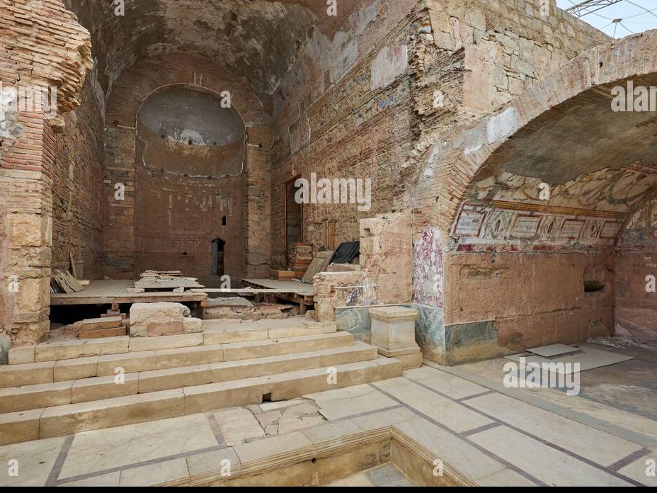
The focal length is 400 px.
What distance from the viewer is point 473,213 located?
230 inches

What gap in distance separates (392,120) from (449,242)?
283 centimetres

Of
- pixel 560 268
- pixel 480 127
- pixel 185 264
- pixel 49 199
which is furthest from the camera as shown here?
pixel 185 264

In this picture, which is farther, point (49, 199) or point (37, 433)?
point (49, 199)

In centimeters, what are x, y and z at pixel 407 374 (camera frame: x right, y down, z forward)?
(106, 170, 545)

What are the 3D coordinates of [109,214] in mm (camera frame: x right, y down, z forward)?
(-6323, -933, 11623)

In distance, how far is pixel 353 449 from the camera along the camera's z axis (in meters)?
3.61

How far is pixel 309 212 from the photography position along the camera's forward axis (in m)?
10.8

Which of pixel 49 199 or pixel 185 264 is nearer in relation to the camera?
pixel 49 199

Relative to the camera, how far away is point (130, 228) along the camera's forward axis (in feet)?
38.8

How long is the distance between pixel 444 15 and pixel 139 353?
7.19m

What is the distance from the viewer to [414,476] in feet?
11.4

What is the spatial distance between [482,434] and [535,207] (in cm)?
388

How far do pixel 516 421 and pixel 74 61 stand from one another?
6.05m

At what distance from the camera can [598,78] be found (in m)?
3.96

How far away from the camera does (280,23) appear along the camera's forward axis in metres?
10.4

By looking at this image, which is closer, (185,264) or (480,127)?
(480,127)

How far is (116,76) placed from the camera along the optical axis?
38.0 ft

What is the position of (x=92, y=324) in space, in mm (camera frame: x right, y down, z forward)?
(-2749, 901, 4763)

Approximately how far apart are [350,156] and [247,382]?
18.7 feet

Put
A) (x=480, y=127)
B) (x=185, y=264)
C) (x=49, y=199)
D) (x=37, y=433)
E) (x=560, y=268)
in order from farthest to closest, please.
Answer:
(x=185, y=264), (x=560, y=268), (x=480, y=127), (x=49, y=199), (x=37, y=433)

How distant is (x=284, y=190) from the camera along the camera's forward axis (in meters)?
12.6
